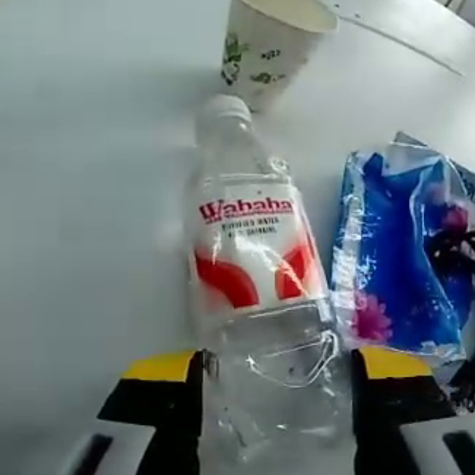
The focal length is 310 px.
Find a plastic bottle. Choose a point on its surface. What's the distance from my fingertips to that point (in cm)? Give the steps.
Where the fingertips would meet: at (271, 335), depth ≈ 12.4 cm
Plastic bottle: at (263, 314), depth ≈ 10.4 cm
Forward = object depth - fingertip depth = 10.4 - 12.4 = -2.0 cm
Right of the fingertips ≈ -0.2 cm
Down from the fingertips ≈ -1.6 cm
Total distance = sqrt(forward^2 + right^2 + down^2) = sqrt((-2.0)^2 + (-0.2)^2 + (-1.6)^2) = 2.6 cm
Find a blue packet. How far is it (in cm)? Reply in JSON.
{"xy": [407, 193], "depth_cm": 18.3}
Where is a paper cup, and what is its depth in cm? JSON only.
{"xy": [276, 22], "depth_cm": 14.3}
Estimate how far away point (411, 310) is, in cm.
14.7
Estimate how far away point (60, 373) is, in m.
0.105
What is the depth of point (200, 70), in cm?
21.8
